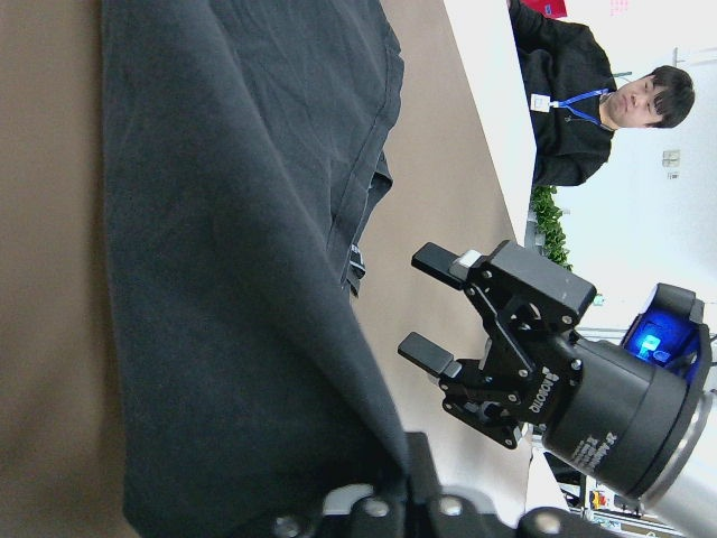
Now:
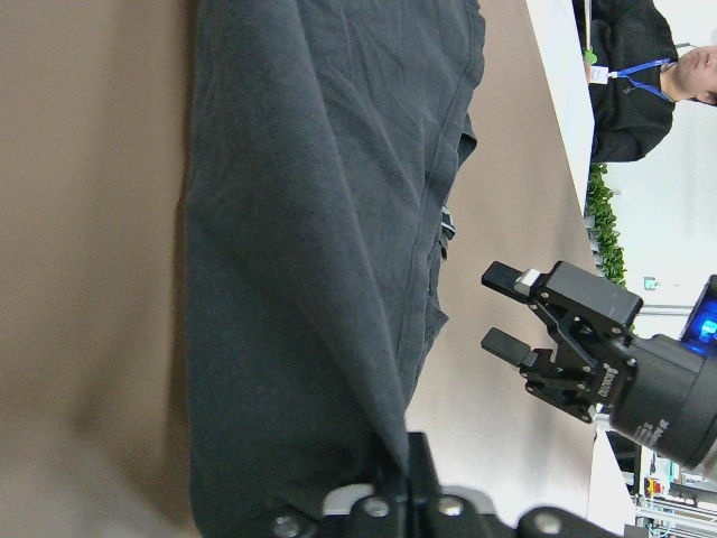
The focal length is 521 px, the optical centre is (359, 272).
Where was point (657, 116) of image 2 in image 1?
[596, 143]
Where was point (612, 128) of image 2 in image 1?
[554, 154]
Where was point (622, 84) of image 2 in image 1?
[563, 113]
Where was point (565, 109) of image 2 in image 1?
[502, 138]
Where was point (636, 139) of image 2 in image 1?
[578, 165]
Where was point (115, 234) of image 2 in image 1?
out of view
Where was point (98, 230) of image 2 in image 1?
out of view
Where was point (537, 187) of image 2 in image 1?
[466, 219]
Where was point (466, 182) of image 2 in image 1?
[382, 221]
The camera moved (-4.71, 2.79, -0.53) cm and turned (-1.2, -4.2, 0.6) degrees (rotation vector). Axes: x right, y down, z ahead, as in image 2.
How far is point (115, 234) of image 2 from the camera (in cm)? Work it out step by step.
Same point in image 1: out of view, so can't triangulate
Depth ~ 20.3 cm
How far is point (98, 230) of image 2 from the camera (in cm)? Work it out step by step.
Same point in image 1: out of view, so can't triangulate
Depth ~ 19.7 cm
